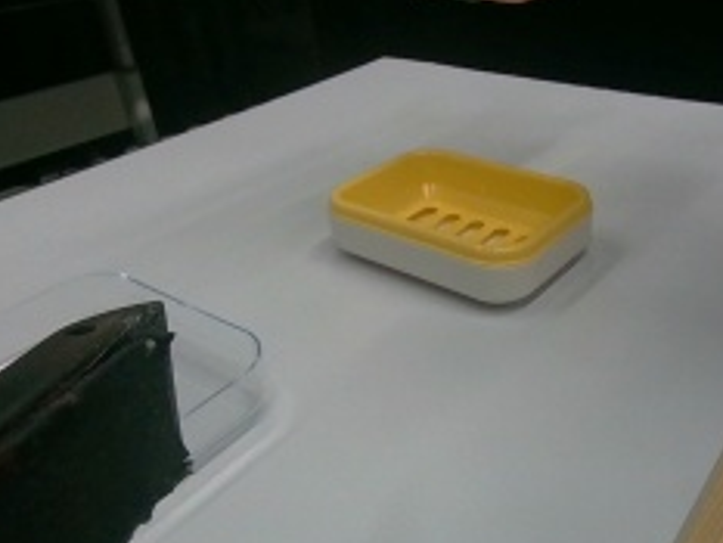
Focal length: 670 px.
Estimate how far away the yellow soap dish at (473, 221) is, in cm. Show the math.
True size ≈ 13.9 cm
Edge pixels: (333, 192), (579, 254)
Size in the image = √((579 − 333)² + (254 − 192)²) = 254 px
Depth = focal length × true size / size in the image = 670 × 13.9 / 254 = 36.7 cm
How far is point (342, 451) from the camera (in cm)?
25.9
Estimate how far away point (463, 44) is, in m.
1.56
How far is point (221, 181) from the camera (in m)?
0.48
